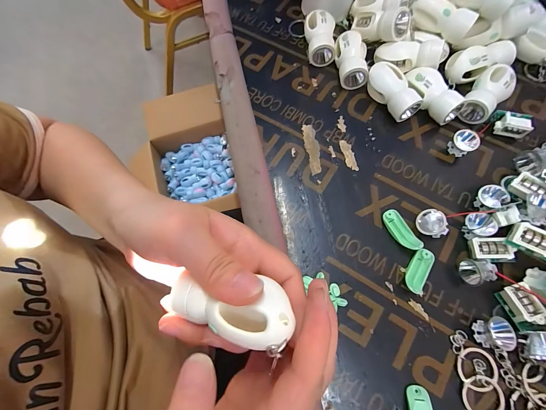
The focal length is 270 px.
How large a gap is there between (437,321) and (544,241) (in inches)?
3.92

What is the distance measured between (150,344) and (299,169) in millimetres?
224

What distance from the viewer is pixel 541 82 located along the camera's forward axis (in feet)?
0.986

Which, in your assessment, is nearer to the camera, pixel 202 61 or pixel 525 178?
pixel 525 178

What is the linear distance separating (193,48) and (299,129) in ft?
4.026

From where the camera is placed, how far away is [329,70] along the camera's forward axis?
31.9 centimetres

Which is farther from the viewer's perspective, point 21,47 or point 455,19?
point 21,47

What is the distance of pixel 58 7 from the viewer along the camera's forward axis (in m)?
1.594

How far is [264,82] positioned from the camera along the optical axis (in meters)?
0.316

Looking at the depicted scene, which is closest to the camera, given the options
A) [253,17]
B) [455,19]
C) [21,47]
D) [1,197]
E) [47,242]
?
[1,197]

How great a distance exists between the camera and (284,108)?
302 millimetres

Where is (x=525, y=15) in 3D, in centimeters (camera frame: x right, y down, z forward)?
(25.7, -19.3, 27.4)

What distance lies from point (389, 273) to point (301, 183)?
0.379ft

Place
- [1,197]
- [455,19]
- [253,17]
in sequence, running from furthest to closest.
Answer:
[253,17], [455,19], [1,197]

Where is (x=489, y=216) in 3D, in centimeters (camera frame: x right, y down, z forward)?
(18.5, 1.0, 23.0)

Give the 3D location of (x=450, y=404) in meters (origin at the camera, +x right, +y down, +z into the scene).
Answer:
(0.134, 0.150, 0.203)

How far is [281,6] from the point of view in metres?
0.358

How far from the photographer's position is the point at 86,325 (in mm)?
247

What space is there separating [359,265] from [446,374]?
10.1cm

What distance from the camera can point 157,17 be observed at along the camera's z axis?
2.800 feet

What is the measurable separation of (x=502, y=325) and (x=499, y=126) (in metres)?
0.190

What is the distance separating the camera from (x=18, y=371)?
190 millimetres
